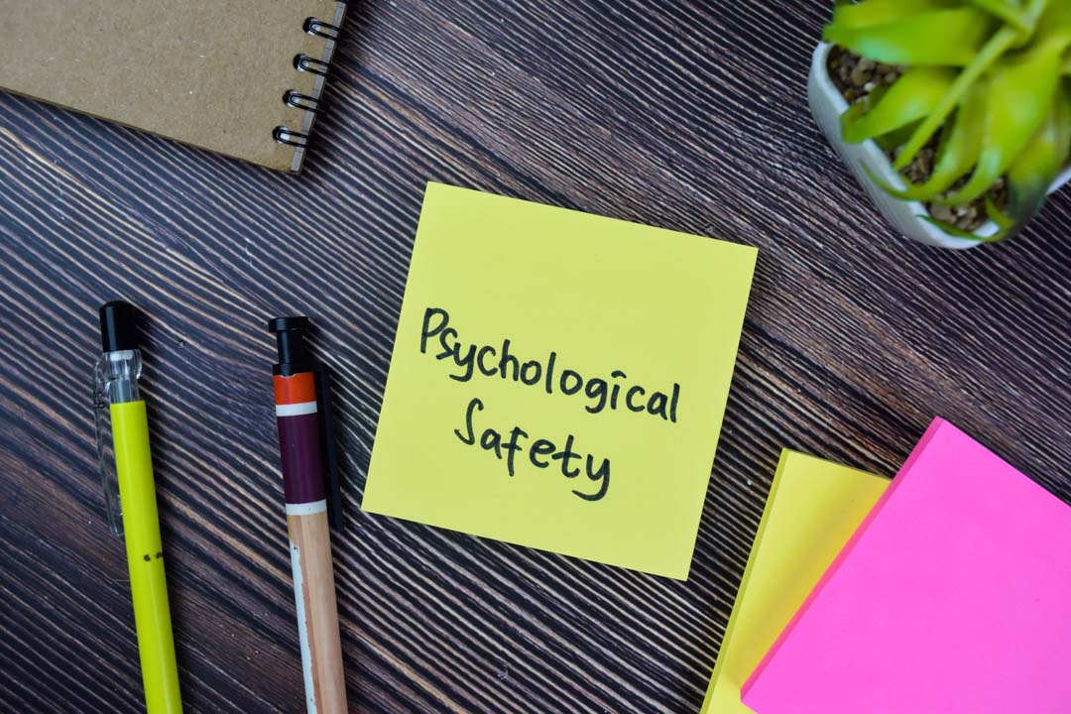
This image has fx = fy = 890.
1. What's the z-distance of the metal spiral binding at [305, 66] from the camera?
200 mm
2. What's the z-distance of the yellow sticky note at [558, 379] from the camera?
206 mm
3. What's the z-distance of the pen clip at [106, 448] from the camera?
210 mm
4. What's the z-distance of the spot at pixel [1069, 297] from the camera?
201 mm
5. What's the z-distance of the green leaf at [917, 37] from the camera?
149 mm
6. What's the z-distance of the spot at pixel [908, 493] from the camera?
197 mm
